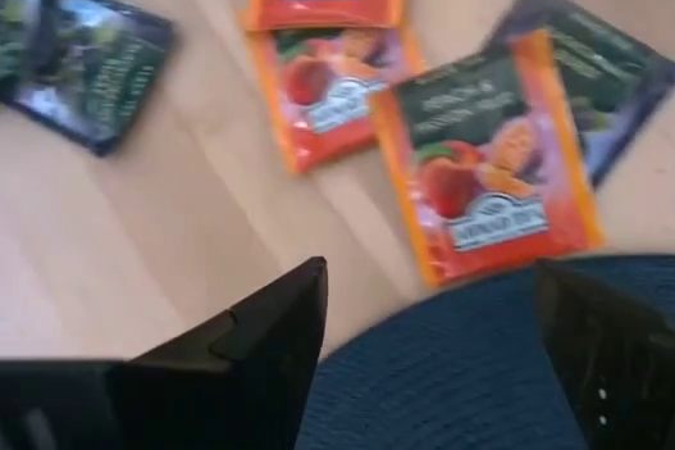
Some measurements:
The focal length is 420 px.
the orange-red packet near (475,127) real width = 6.4 cm
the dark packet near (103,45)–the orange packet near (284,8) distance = 8.5 cm
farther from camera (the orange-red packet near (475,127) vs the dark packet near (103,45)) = the dark packet
